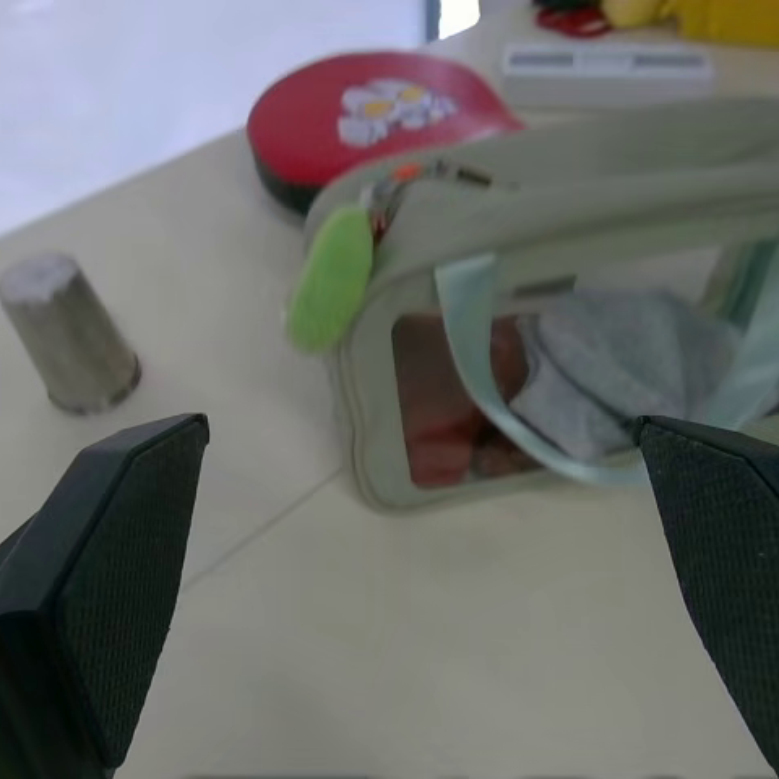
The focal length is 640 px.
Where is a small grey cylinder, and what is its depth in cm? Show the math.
Location: (68, 330)
Edges: (31, 257), (109, 408)
Span in pixels = √((109 − 31)² + (408 − 257)²) = 170 px
Physical span ≈ 10.0 cm
Depth = focal length × physical span ÷ span in pixels = 640 × 10.0 ÷ 170 = 37.6 cm
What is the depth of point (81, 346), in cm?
37.7
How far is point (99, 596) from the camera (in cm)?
6.6
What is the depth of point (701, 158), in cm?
26.1
